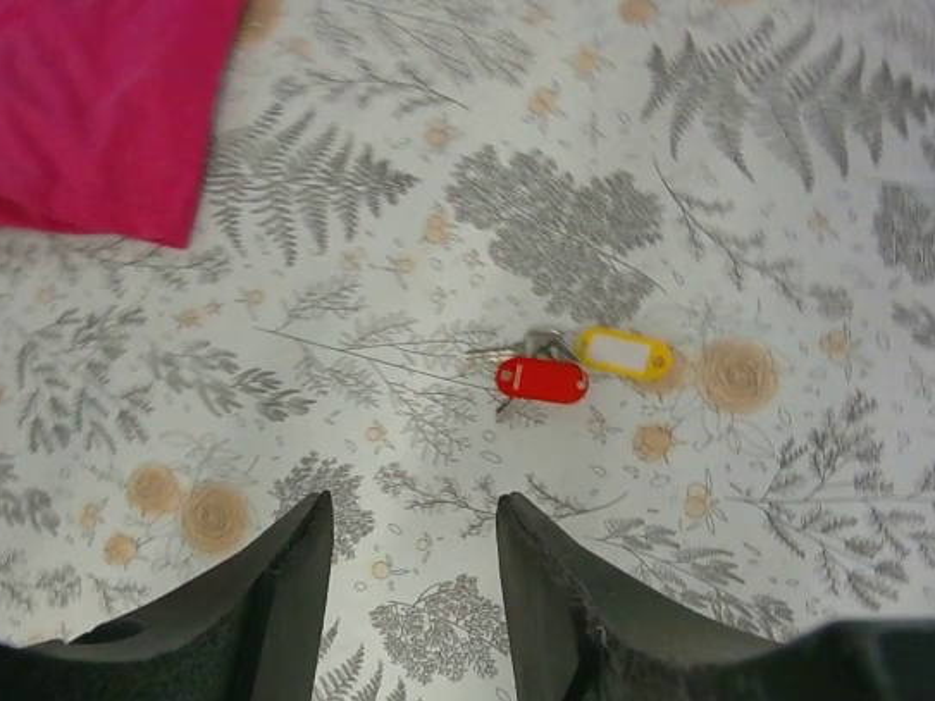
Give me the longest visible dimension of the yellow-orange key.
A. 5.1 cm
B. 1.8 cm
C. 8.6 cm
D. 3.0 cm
A
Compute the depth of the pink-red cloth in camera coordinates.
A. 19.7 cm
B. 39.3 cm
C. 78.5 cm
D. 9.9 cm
B
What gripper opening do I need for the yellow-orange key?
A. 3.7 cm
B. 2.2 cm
B
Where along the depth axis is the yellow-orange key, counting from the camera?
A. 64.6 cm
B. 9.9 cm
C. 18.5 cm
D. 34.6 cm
D
